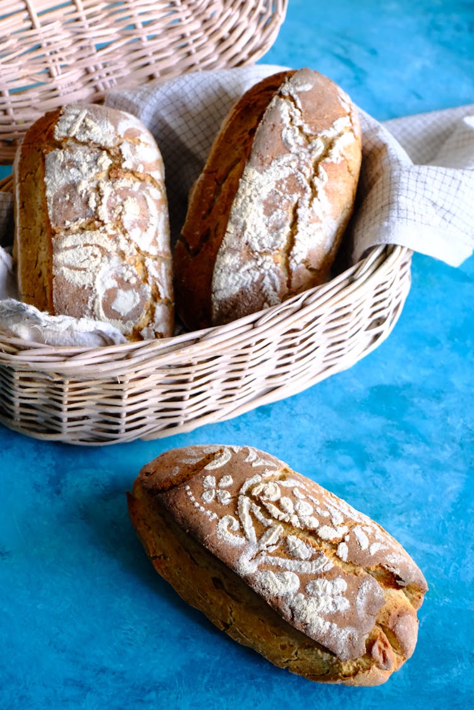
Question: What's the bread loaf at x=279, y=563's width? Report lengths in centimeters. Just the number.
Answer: 12

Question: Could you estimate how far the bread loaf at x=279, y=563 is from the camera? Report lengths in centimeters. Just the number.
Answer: 79

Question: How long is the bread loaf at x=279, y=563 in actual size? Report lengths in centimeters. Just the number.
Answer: 22

